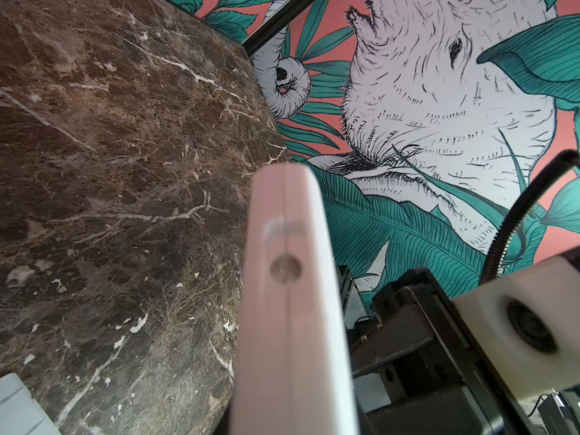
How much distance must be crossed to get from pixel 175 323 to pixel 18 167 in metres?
0.199

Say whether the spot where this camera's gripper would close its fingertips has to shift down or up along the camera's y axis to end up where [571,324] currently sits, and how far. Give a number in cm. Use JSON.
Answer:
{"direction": "up", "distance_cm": 1.7}

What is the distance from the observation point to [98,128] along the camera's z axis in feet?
0.914

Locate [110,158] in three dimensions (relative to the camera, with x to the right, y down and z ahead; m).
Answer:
(-0.206, -0.064, 0.280)

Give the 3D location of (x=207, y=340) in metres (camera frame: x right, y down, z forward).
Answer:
(-0.104, 0.145, 0.312)

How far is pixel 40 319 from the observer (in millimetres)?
196

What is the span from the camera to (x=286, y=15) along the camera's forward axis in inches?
26.87

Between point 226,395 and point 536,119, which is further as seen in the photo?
point 536,119

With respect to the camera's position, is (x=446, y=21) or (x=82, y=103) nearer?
(x=82, y=103)

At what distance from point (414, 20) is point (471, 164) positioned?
36.5 centimetres

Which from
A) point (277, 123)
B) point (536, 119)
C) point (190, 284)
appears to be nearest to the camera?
point (190, 284)

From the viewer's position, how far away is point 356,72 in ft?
2.195

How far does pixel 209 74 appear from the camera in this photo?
50.3cm

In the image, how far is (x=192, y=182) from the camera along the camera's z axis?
1.218 ft

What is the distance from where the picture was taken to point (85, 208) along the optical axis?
9.59 inches

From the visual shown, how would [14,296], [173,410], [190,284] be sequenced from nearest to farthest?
1. [14,296]
2. [173,410]
3. [190,284]

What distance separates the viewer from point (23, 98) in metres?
0.227

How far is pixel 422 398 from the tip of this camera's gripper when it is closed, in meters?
0.078

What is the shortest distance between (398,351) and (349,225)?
2.188ft

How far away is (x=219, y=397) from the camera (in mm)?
74

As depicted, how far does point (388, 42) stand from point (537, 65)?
326 mm

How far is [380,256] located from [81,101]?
76.1 centimetres

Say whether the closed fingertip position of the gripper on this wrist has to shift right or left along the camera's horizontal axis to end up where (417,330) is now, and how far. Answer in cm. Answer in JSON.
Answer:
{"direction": "right", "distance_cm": 7.2}

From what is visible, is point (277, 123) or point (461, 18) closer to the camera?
point (461, 18)

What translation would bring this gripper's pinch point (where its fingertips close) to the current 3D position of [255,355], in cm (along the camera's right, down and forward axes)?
(-0.7, -2.0, -4.2)

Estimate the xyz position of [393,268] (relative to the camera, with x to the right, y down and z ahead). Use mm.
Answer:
(325, 148, 766)

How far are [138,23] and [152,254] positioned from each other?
35.0 centimetres
